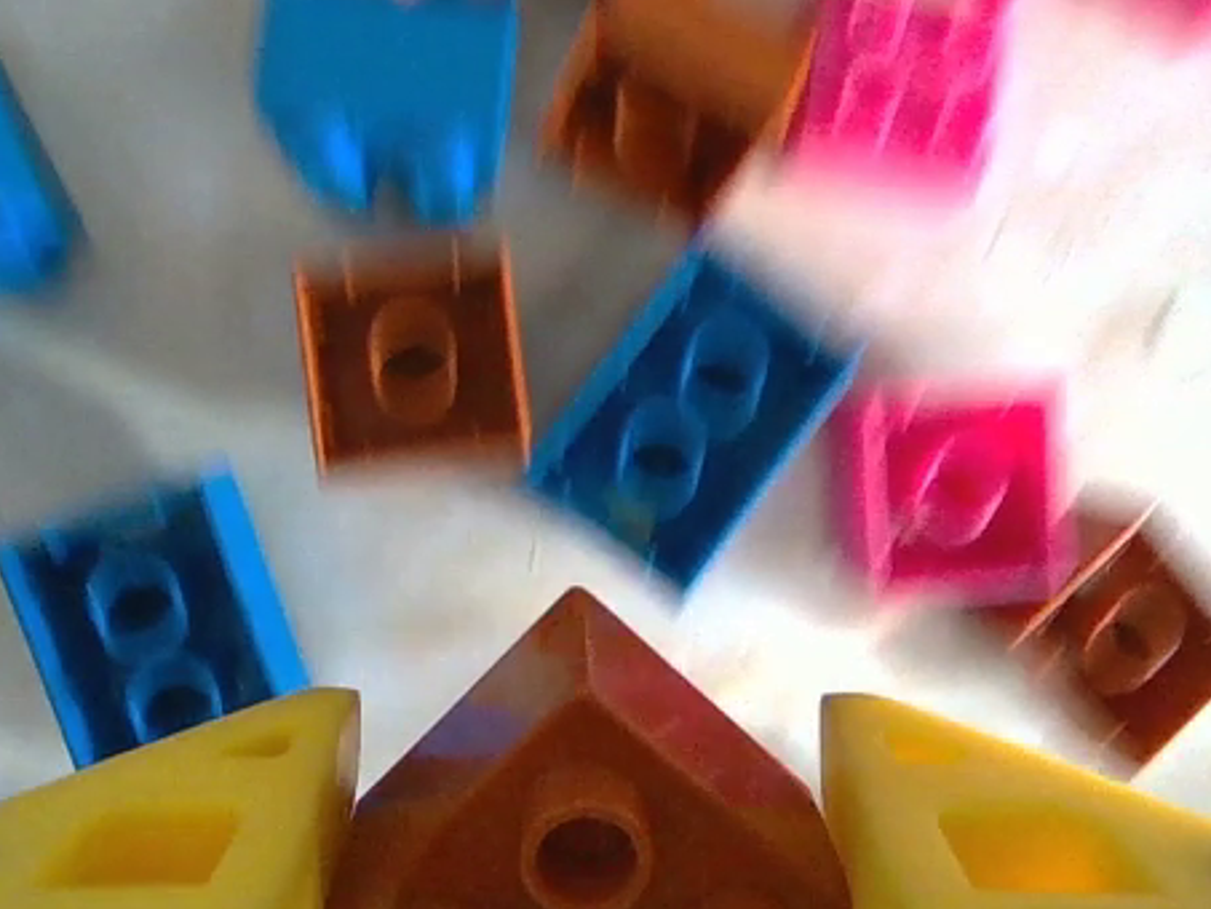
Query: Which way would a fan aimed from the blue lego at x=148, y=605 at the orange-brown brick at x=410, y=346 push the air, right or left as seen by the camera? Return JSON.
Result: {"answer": "right"}
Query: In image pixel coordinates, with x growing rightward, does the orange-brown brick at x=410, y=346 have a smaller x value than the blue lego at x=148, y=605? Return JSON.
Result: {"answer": "no"}
